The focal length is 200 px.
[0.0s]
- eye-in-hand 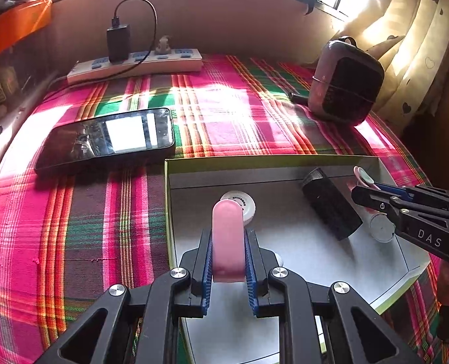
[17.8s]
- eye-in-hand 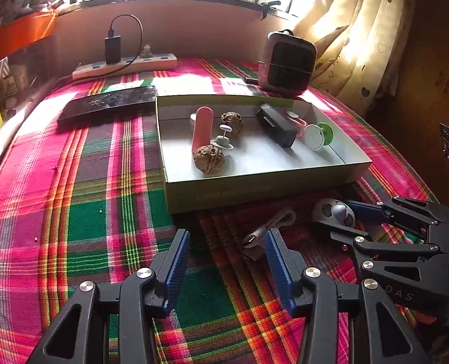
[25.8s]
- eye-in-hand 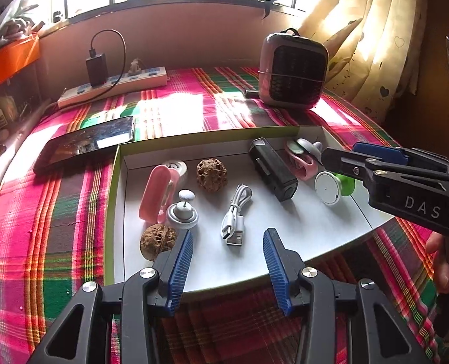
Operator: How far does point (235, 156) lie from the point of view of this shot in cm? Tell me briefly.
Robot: 22.7 cm or so.
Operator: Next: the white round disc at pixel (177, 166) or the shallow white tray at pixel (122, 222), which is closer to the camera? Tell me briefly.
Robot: The shallow white tray is the nearer one.
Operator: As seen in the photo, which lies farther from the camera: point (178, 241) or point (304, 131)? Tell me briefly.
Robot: Farther: point (304, 131)
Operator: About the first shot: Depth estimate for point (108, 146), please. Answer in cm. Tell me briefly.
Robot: About 17.1 cm from the camera.
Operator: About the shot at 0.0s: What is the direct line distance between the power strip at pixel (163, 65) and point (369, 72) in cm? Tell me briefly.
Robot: The distance is about 33.6 cm.
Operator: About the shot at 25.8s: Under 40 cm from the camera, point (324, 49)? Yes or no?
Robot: yes
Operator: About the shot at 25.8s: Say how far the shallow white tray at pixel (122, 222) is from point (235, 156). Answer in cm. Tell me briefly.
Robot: About 13.9 cm.
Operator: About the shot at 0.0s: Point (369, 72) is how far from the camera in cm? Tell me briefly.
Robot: The depth is 21.0 cm.
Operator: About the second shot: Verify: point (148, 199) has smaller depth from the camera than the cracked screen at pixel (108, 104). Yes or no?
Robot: yes
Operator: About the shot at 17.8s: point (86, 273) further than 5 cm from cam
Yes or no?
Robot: yes
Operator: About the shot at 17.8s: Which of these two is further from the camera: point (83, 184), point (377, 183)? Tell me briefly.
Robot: Point (377, 183) lies farther out.
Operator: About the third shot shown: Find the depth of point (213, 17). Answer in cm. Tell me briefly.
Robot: Somewhere near 42.4 cm.
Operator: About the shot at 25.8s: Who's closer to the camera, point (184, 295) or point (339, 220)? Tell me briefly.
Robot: I'd say point (184, 295).
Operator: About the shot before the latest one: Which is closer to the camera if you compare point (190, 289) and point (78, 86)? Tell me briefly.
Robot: Point (190, 289) is closer to the camera.
